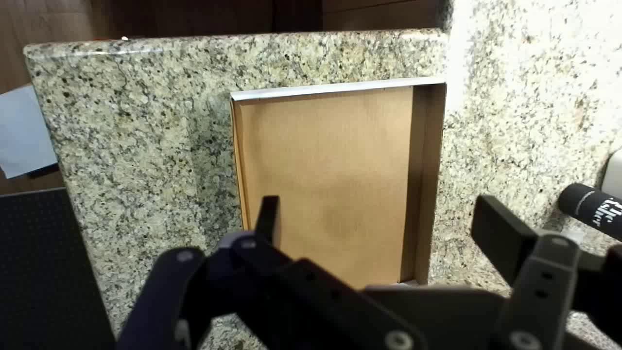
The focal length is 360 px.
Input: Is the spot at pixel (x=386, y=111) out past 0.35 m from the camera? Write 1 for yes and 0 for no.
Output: 1
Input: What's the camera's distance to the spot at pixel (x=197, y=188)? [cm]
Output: 53.6 cm, roughly.
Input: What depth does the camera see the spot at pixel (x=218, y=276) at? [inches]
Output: It's roughly 4.3 in from the lens.
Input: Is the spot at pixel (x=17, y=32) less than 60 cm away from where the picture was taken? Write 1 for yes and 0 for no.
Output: 0
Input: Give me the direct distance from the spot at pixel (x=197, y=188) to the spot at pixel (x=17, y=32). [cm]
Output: approx 123.8 cm
